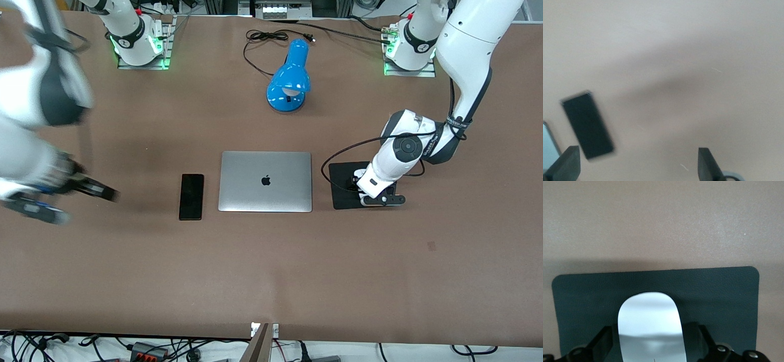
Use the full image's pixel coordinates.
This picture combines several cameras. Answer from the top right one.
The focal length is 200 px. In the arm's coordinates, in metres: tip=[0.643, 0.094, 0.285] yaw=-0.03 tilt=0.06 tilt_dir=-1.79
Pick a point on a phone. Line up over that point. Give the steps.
Phone: pixel (587, 125)
Going straight down, the gripper lands at: (649, 83)
Error right in the picture ≈ -0.146 m
Error up in the picture ≈ -0.097 m
Picture right, in the arm's axes = (cos(yaw), sin(yaw)) = (cos(-0.03), sin(-0.03)) = (1.000, -0.030)
Picture up, in the arm's axes = (-sin(yaw), cos(yaw)) = (0.030, 1.000)
Move = error right * picture right + error up * picture up = -0.146 * (1.000, -0.030) + (-0.097) * (0.030, 1.000) = (-0.149, -0.093) m
Target = tip + move = (0.643, 0.094) + (-0.149, -0.093) = (0.494, 0.001) m
Length of the move = sqrt((-0.149)^2 + (-0.093)^2) = 0.176 m
Already lined up (within 0.02 m)? 0.176 >= 0.02, so no
